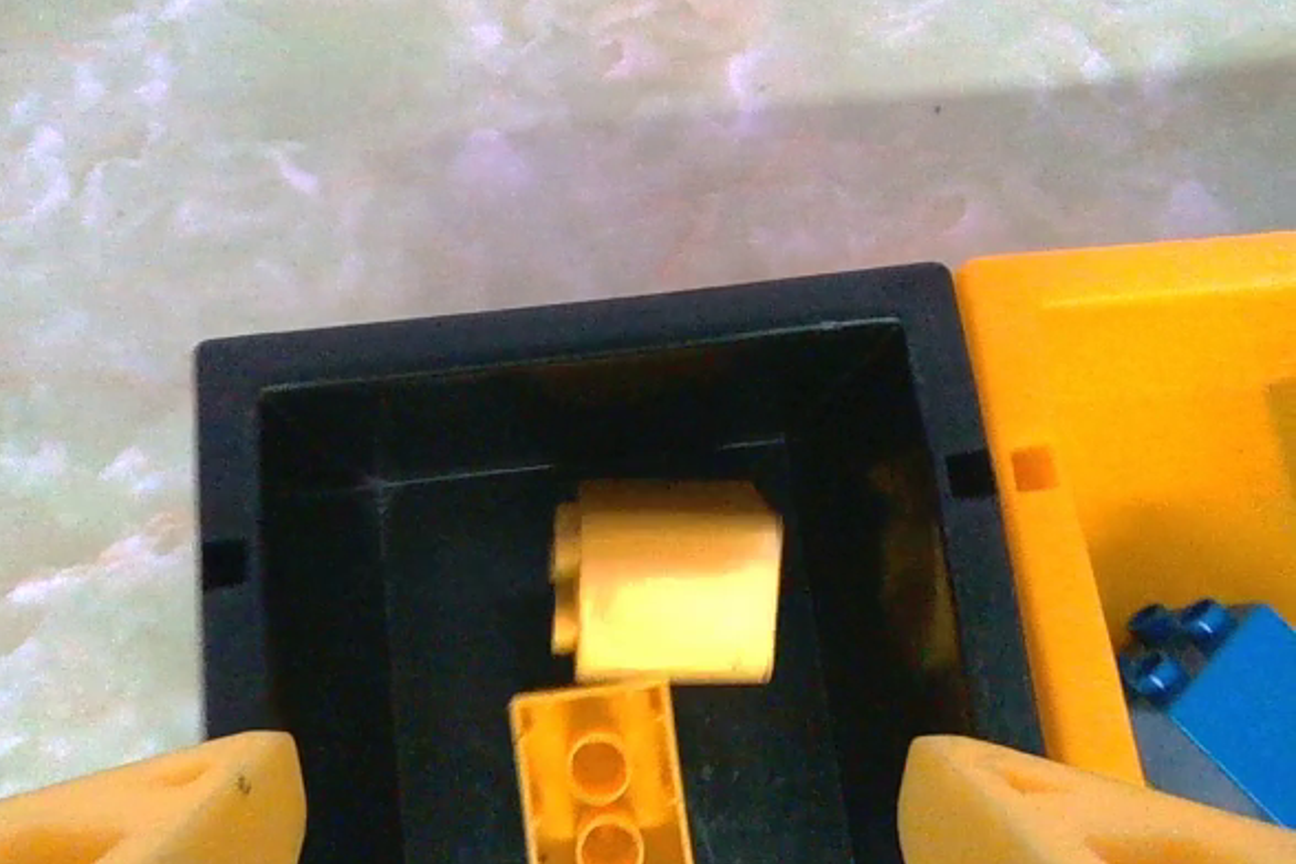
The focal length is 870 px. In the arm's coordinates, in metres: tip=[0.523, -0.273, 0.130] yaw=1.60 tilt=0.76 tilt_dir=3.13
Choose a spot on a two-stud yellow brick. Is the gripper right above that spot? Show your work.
Two-stud yellow brick: at (602, 838)
Going straight down, the gripper lands at: (587, 702)
Gap right in the picture: about 0.003 m
Gap up in the picture: about -0.026 m
Picture right, in the arm's axes = (cos(yaw), sin(yaw)) = (cos(1.60), sin(1.60)) = (-0.029, 1.000)
Picture up, in the arm's axes = (-sin(yaw), cos(yaw)) = (-1.000, -0.029)
Move = gap right * picture right + gap up * picture up = 0.003 * (-0.029, 1.000) + (-0.026) * (-1.000, -0.029) = (0.026, 0.004) m
New position = tip + move = (0.523, -0.273) + (0.026, 0.004) = (0.549, -0.269) m
Distance to move = sqrt(0.026^2 + 0.004^2) = 0.026 m
Lined up (within 0.02 m)? 0.026 >= 0.02, so no
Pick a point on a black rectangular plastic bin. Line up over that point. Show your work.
Black rectangular plastic bin: at (549, 331)
Going straight down, the gripper lands at: (587, 702)
Gap right in the picture: about -0.007 m
Gap up in the picture: about 0.057 m
Picture right, in the arm's axes = (cos(yaw), sin(yaw)) = (cos(1.60), sin(1.60)) = (-0.029, 1.000)
Picture up, in the arm's axes = (-sin(yaw), cos(yaw)) = (-1.000, -0.029)
Move = gap right * picture right + gap up * picture up = -0.007 * (-0.029, 1.000) + 0.057 * (-1.000, -0.029) = (-0.057, -0.009) m
New position = tip + move = (0.523, -0.273) + (-0.057, -0.009) = (0.466, -0.282) m
Distance to move = sqrt((-0.057)^2 + (-0.009)^2) = 0.058 m
Lined up before the move (within 0.02 m)? 0.058 >= 0.02, so no
